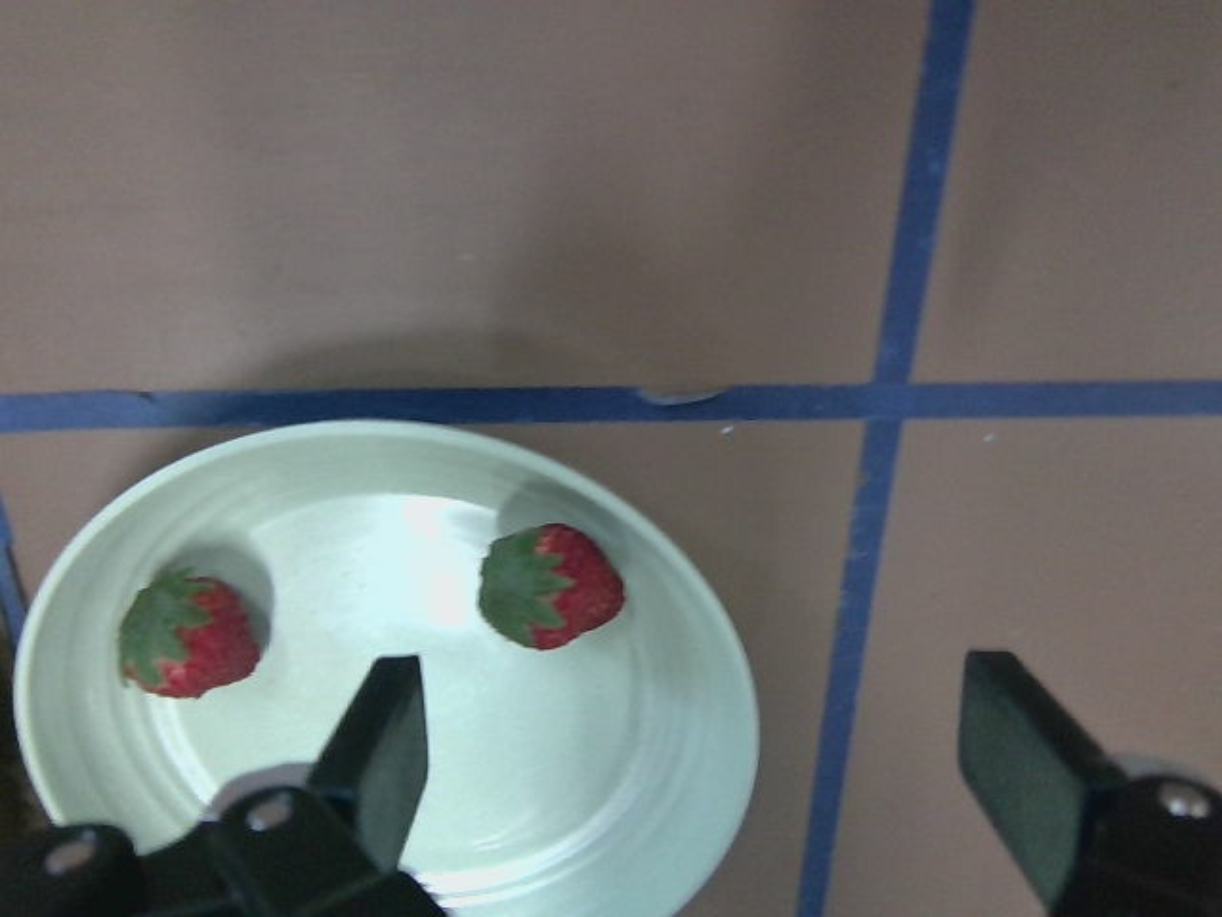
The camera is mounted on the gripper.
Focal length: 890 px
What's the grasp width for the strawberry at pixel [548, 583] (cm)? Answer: Around 3.2cm.
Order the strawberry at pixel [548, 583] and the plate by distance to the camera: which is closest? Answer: The strawberry.
